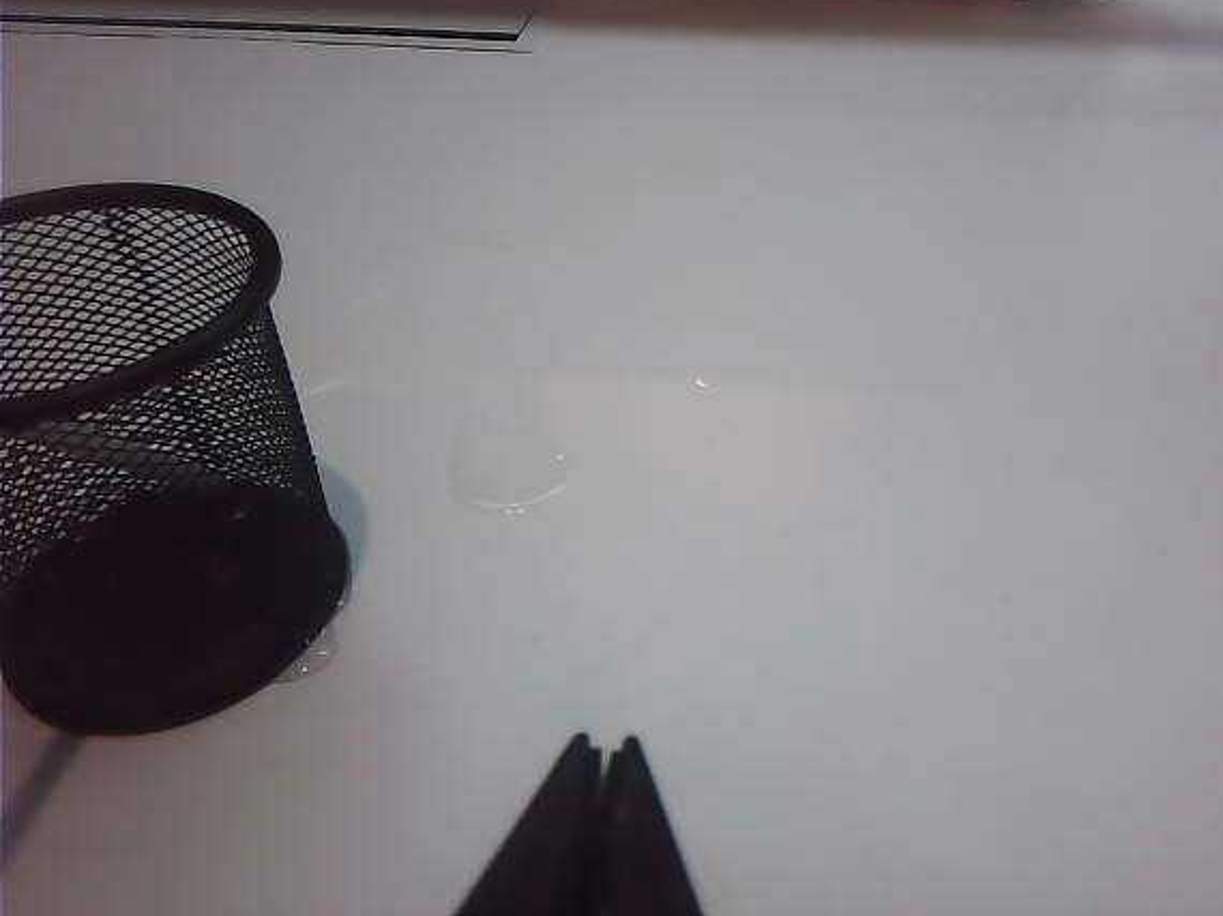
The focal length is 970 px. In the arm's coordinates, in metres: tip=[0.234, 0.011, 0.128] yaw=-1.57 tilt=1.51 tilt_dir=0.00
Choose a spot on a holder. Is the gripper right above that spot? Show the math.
Holder: at (136, 449)
Going straight down, the gripper lands: below the picture
Offset right in the picture ≈ -0.107 m
Offset up in the picture ≈ 0.098 m
Picture right, in the arm's axes = (cos(yaw), sin(yaw)) = (cos(-1.57), sin(-1.57)) = (0.001, -1.000)
Picture up, in the arm's axes = (-sin(yaw), cos(yaw)) = (1.000, 0.001)
Move = offset right × picture right + offset up × picture up = -0.107 × (0.001, -1.000) + 0.098 × (1.000, 0.001) = (0.098, 0.107) m
New position = tip + move = (0.234, 0.011) + (0.098, 0.107) = (0.332, 0.118) m
Distance to move = √(0.098² + 0.107²) = 0.145 m
Lined up (within 0.02 m)? 0.145 ≥ 0.02, so no
